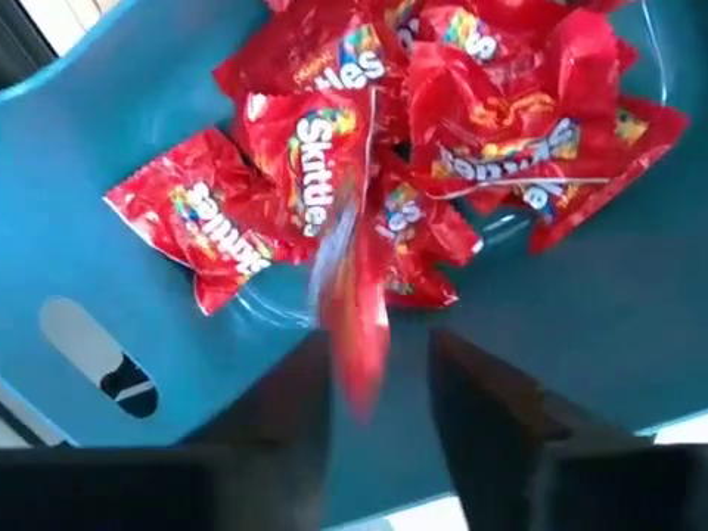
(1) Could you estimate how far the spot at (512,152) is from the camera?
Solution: ~179 millimeters
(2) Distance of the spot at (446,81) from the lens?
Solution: ~165 millimeters
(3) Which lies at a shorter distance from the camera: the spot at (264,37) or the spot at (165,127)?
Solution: the spot at (264,37)
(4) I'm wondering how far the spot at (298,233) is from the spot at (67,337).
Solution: ~103 millimeters
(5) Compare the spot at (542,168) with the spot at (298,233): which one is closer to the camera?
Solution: the spot at (542,168)
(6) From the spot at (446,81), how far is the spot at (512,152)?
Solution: ~37 millimeters
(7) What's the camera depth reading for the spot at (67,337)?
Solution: ~178 millimeters
